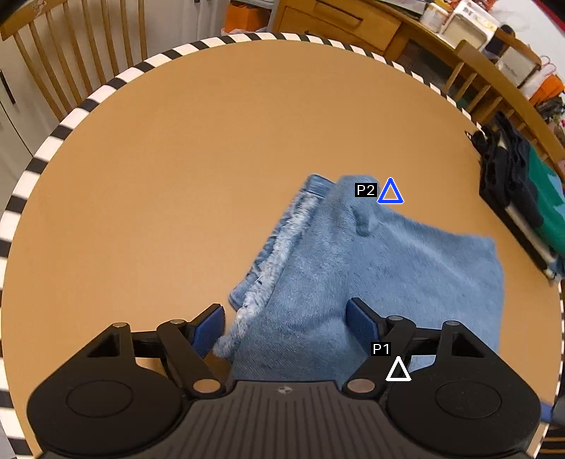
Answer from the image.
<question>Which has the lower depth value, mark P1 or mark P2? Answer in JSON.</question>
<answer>{"result": "mark P1"}</answer>
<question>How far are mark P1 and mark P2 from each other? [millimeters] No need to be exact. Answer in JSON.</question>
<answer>{"result_mm": 209}</answer>
